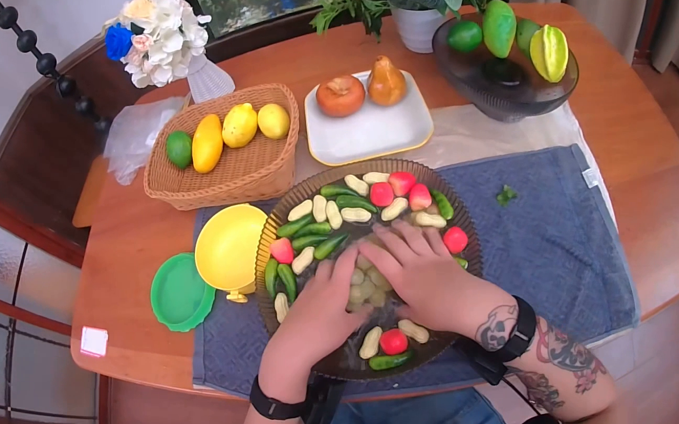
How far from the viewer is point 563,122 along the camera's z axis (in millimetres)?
456

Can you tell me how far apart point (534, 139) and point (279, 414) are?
537mm

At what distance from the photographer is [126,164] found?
1.981 ft

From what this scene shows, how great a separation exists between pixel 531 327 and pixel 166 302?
511 millimetres

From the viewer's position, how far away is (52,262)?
0.930 m

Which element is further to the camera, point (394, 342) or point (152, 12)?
point (152, 12)

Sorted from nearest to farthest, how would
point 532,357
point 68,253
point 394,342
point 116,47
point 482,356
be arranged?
point 532,357 < point 482,356 < point 394,342 < point 116,47 < point 68,253

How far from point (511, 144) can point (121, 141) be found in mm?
804

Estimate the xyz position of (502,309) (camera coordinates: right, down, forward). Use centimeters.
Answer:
(14.7, 8.7, 25.2)

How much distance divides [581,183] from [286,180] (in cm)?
47.4

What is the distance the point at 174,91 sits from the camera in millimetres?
689

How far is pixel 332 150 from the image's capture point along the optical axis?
20.47 inches

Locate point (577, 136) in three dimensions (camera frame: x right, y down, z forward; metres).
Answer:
(0.426, -0.123, 0.443)

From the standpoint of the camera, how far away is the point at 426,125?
47.8 cm

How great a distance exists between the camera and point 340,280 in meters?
0.356

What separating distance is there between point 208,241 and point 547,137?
577 millimetres

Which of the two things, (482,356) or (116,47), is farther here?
(116,47)

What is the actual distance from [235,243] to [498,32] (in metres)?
0.556

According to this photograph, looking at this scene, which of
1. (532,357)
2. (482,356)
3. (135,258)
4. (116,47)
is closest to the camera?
(532,357)

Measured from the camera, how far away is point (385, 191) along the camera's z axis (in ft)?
1.310

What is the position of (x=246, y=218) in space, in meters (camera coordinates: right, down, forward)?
(-0.138, 0.011, 0.467)

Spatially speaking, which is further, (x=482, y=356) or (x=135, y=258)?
(x=135, y=258)

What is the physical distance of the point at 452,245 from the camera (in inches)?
14.00
